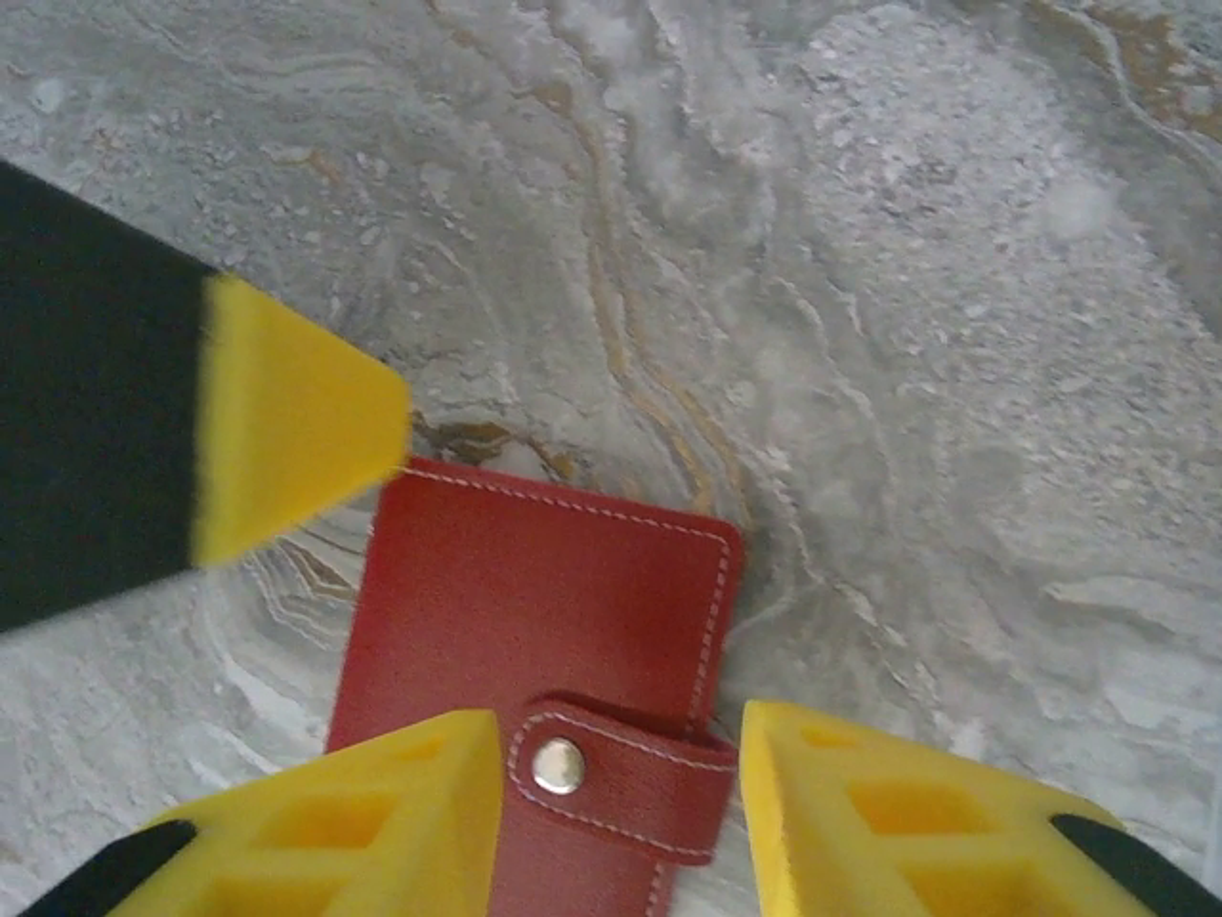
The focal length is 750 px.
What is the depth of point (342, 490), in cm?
10.9
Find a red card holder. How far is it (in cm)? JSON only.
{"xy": [554, 606], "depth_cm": 14.7}
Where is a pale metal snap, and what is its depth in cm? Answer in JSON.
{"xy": [558, 765], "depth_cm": 13.9}
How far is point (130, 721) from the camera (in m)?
0.18
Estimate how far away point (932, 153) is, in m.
0.15
